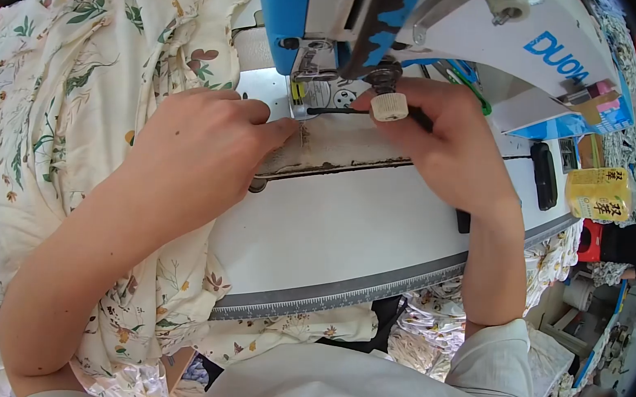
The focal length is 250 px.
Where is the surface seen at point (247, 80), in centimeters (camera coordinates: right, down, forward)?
(-6.9, -12.3, 23.2)

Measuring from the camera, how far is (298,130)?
0.24 meters

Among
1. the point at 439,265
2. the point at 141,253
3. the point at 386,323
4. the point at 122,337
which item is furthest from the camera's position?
the point at 386,323

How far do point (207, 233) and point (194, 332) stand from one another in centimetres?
11.9

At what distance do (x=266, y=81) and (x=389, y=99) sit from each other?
16.1 centimetres

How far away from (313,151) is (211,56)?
156 mm

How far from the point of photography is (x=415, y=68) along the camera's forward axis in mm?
258

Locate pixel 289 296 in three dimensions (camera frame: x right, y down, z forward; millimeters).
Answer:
(-28, 100, 242)

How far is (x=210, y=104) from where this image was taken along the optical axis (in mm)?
137

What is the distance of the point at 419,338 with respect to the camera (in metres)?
0.89

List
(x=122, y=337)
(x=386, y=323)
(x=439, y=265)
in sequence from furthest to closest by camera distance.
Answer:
(x=386, y=323), (x=439, y=265), (x=122, y=337)

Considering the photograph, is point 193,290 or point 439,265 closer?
point 193,290

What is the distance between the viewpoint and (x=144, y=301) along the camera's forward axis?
0.16 meters

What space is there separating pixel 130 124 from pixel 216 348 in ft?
1.17

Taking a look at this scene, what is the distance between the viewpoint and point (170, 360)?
55.7 centimetres

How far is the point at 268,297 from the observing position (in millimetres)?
239

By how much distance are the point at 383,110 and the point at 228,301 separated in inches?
8.86

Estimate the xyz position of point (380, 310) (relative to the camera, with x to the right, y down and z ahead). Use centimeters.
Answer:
(11.9, 20.2, 41.7)

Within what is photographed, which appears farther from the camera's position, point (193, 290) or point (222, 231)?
point (222, 231)

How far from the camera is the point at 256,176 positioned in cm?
23.6

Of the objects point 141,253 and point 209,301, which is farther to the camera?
point 209,301

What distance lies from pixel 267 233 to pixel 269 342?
0.23m

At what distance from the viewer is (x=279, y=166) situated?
0.24m
